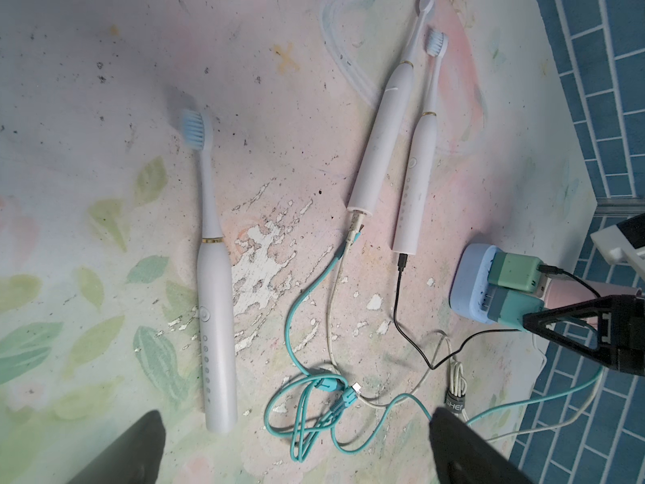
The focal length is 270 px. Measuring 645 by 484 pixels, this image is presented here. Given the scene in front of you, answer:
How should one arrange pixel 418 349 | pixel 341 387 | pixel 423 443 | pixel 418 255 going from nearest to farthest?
pixel 341 387 → pixel 418 255 → pixel 418 349 → pixel 423 443

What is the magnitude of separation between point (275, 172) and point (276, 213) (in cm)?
3.1

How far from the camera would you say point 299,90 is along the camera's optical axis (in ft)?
0.73

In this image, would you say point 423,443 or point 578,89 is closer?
point 423,443

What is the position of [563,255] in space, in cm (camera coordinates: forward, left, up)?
(64.3, -51.8, -3.1)

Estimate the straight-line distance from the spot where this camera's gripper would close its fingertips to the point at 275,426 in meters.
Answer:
0.19

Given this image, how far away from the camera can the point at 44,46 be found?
13.3cm

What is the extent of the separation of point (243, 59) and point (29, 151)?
139 mm

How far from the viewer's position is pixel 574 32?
0.48 meters

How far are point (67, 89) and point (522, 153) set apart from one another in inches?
21.79

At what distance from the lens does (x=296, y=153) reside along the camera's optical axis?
0.23m

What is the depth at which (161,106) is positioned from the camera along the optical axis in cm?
16.7

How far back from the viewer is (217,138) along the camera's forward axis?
0.618 feet

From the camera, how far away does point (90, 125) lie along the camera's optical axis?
5.75 inches

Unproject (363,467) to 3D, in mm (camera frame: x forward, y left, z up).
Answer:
(327, -49, -261)

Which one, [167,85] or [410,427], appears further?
[410,427]

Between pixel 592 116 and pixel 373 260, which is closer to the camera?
pixel 373 260

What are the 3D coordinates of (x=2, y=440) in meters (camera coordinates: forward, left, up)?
(0.131, 0.184, -0.106)

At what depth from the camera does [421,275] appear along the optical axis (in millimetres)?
348

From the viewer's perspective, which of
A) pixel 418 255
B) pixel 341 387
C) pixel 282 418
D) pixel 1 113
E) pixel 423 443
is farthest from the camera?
pixel 423 443

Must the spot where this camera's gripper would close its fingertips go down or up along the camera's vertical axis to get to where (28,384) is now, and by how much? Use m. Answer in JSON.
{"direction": "down", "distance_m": 0.021}

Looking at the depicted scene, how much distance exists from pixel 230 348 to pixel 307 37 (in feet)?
0.76

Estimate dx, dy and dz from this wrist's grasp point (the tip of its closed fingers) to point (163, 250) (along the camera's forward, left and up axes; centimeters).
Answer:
(8.2, 9.9, 5.1)

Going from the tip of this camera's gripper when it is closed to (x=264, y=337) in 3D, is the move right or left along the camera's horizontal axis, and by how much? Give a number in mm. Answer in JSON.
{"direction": "left", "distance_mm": 42}

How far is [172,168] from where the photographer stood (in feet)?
0.57

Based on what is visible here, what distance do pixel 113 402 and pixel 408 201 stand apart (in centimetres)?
29.9

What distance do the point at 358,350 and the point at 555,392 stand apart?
0.66 meters
